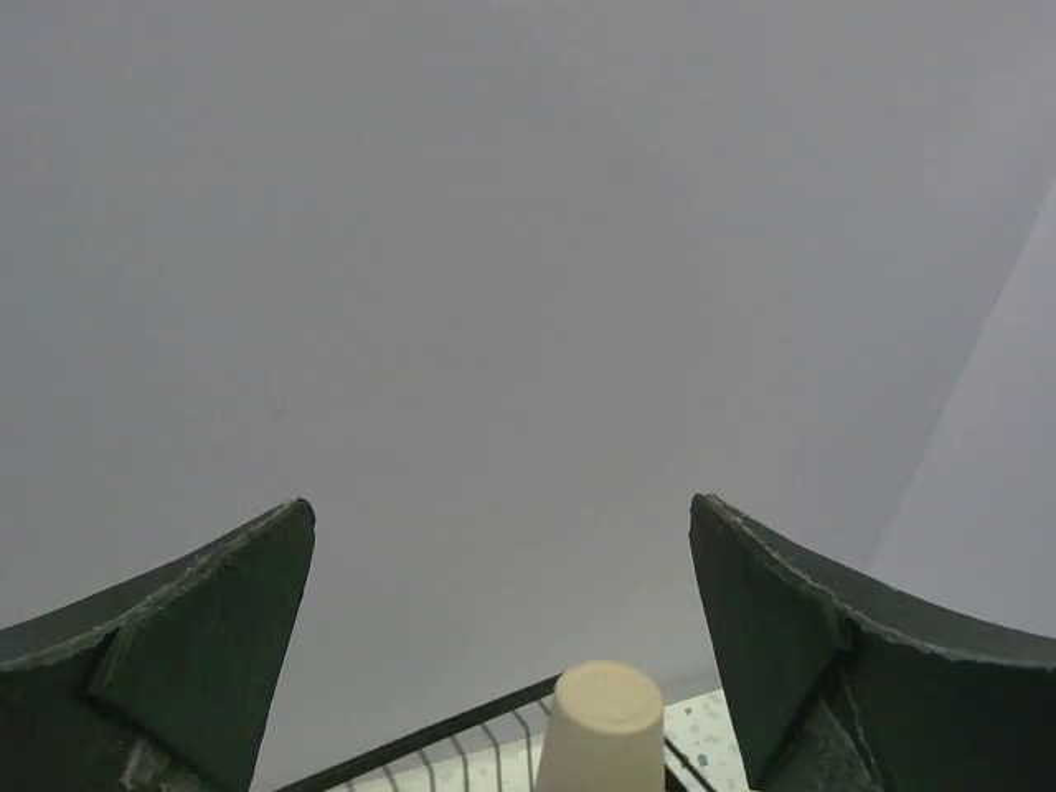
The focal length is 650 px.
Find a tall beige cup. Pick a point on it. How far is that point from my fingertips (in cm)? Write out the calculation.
Where the fingertips would meet: pixel (502, 507), depth ~ 14.8 cm
Tall beige cup: pixel (604, 735), depth ~ 32.9 cm
Forward = object depth - fingertip depth = 32.9 - 14.8 = 18.1 cm
Right of the fingertips ~ 4.2 cm
Down from the fingertips ~ 14.8 cm
Straight-line distance = sqrt(forward**2 + right**2 + down**2) = sqrt(18.1**2 + 4.2**2 + 14.8**2) = 23.8 cm
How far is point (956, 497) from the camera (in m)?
0.77
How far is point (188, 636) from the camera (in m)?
0.09
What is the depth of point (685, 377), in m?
0.58
